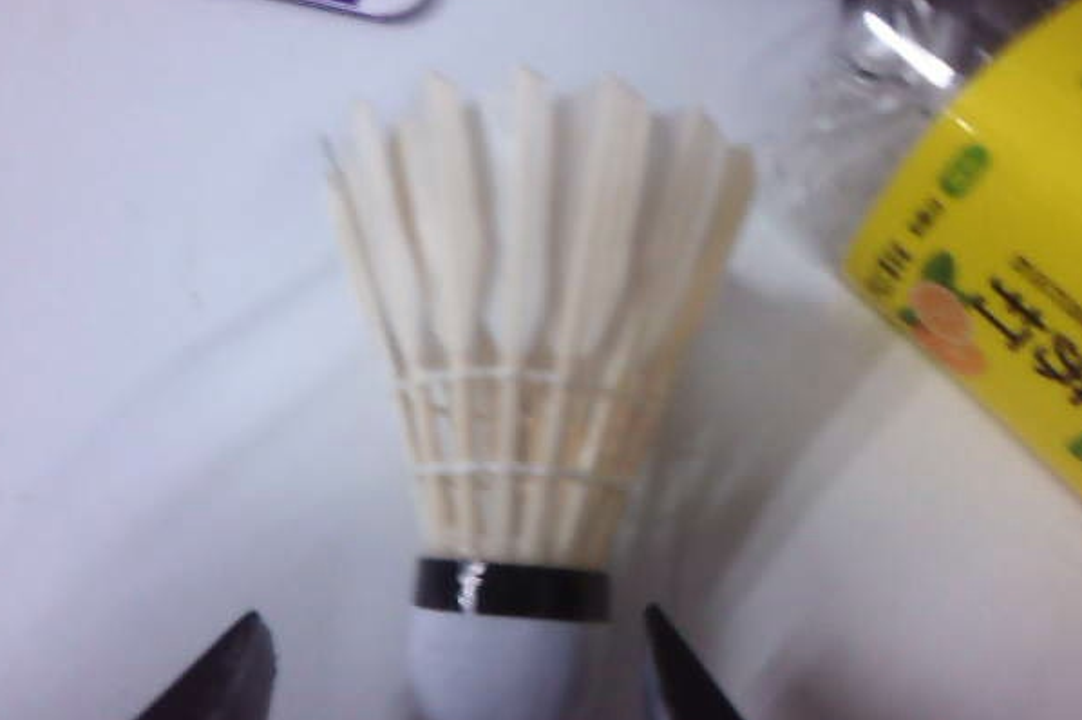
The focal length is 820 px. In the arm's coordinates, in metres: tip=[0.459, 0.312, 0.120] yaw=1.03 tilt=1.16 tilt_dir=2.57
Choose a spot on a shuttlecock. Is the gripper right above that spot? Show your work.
Shuttlecock: at (536, 239)
Going straight down, the gripper lands at: (463, 633)
Error right in the image ≈ 0.006 m
Error up in the image ≈ 0.042 m
Image right, in the arm's axes = (cos(yaw), sin(yaw)) = (cos(1.03), sin(1.03)) = (0.515, 0.857)
Image up, in the arm's axes = (-sin(yaw), cos(yaw)) = (-0.857, 0.515)
Move = error right × image right + error up × image up = 0.006 × (0.515, 0.857) + 0.042 × (-0.857, 0.515) = (-0.033, 0.027) m
New position = tip + move = (0.459, 0.312) + (-0.033, 0.027) = (0.426, 0.339) m
Distance to move = √((-0.033)² + 0.027²) = 0.043 m
Lined up (within 0.02 m)? 0.043 ≥ 0.02, so no
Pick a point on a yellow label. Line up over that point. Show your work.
Yellow label: at (977, 252)
Going straight down, the gripper lands at: (463, 633)
Error right in the image ≈ 0.072 m
Error up in the image ≈ 0.053 m
Image right, in the arm's axes = (cos(yaw), sin(yaw)) = (cos(1.03), sin(1.03)) = (0.515, 0.857)
Image up, in the arm's axes = (-sin(yaw), cos(yaw)) = (-0.857, 0.515)
Move = error right × image right + error up × image up = 0.072 × (0.515, 0.857) + 0.053 × (-0.857, 0.515) = (-0.008, 0.089) m
New position = tip + move = (0.459, 0.312) + (-0.008, 0.089) = (0.451, 0.401) m
Distance to move = √((-0.008)² + 0.089²) = 0.089 m
Already lined up (within 0.02 m)? 0.089 ≥ 0.02, so no
